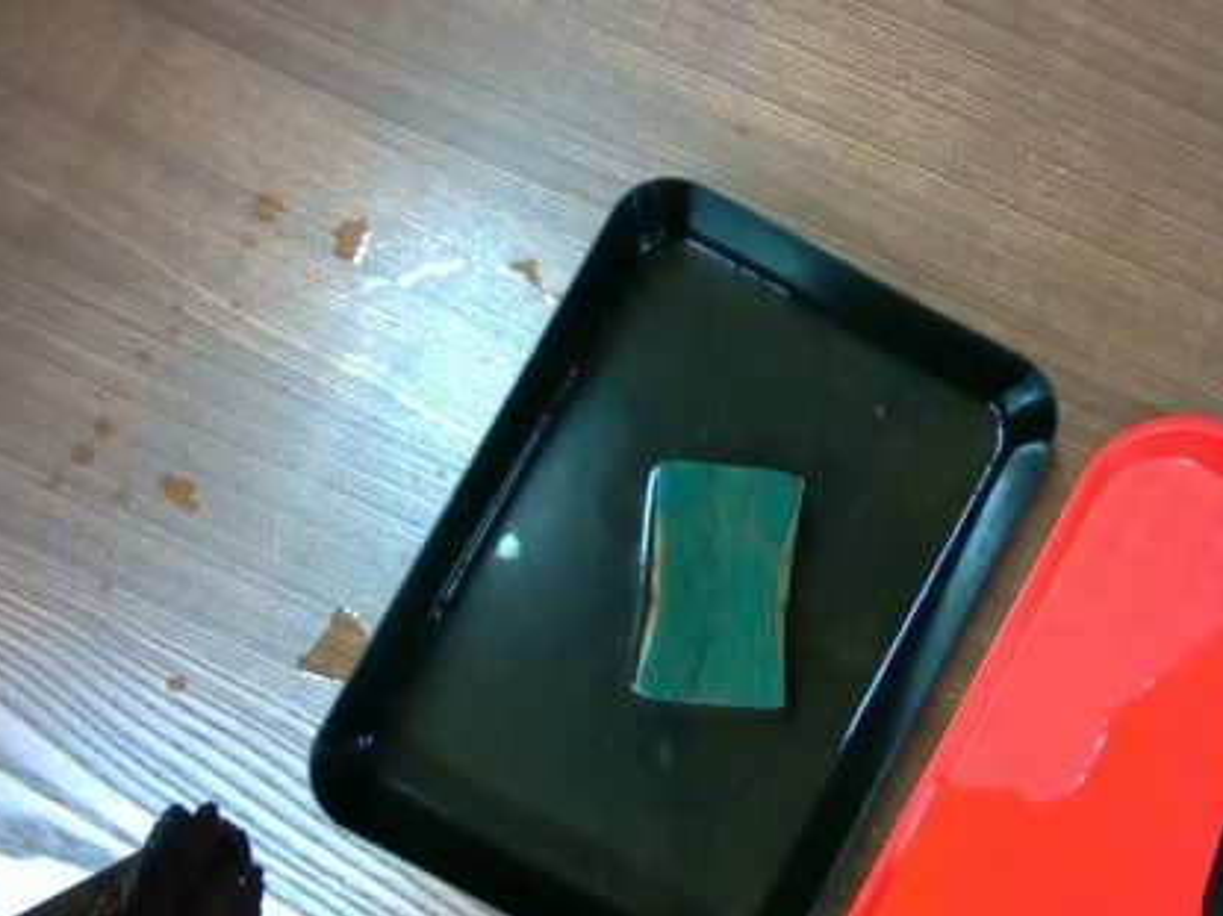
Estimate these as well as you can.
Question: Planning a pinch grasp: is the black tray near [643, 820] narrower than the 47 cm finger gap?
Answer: Yes

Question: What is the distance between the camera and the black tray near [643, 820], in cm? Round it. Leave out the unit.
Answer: 38

